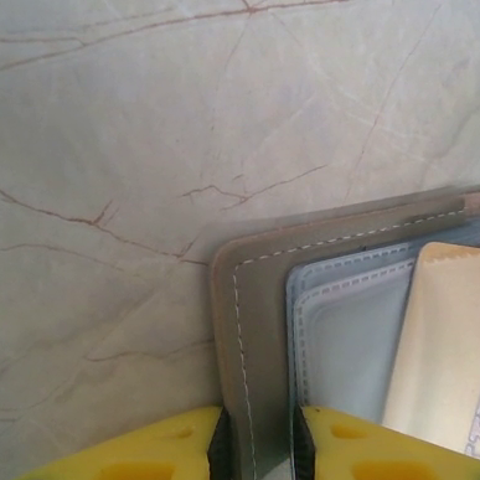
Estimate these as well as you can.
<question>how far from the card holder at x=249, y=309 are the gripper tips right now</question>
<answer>Roughly 26 millimeters.</answer>
